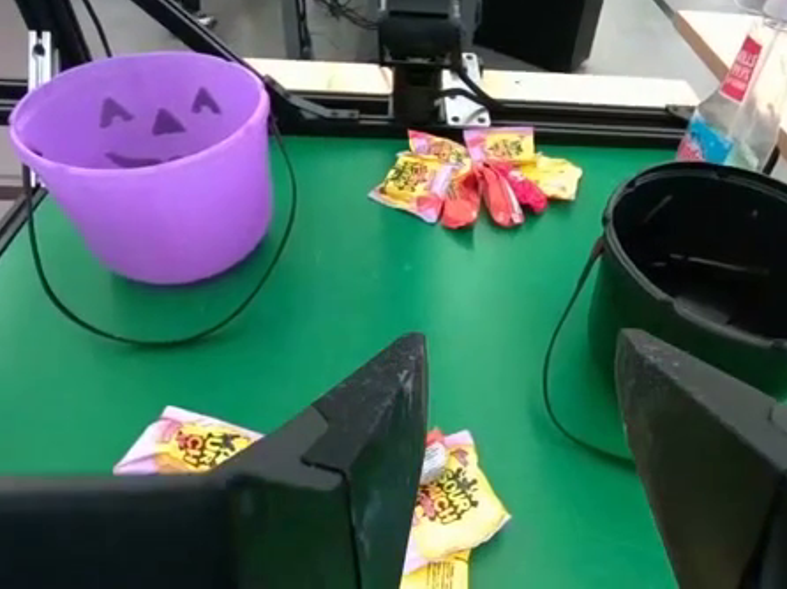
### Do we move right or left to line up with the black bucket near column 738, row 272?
Should be right.

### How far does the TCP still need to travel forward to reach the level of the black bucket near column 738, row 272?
33.8 centimeters along the approach axis.

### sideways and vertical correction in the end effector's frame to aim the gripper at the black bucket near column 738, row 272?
It's 21.1 centimeters to the right and 11.0 centimeters down in the gripper's frame.

